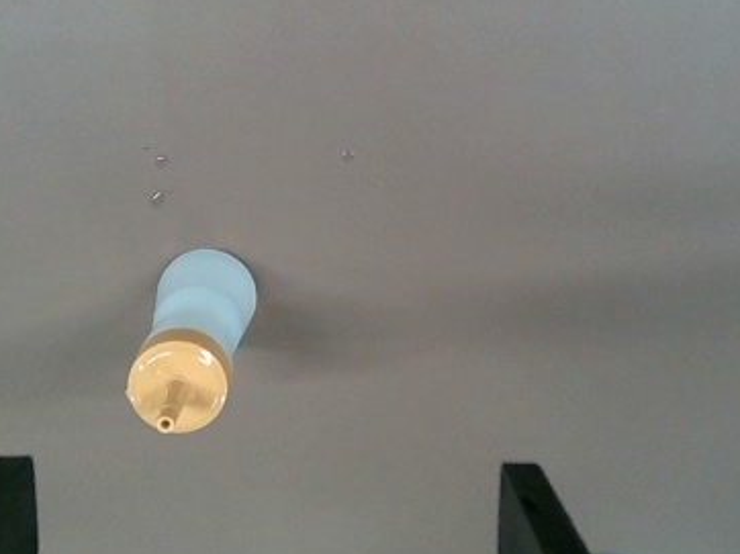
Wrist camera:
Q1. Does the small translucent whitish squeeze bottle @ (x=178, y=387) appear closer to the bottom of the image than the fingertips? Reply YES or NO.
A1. NO.

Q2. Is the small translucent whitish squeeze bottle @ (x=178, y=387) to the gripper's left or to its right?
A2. Left.

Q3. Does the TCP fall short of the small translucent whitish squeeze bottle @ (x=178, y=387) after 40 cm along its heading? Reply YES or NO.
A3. NO.

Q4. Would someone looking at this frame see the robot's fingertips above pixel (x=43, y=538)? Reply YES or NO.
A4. YES.

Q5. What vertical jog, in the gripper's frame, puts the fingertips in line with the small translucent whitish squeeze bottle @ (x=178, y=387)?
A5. Down by 7.0 cm.

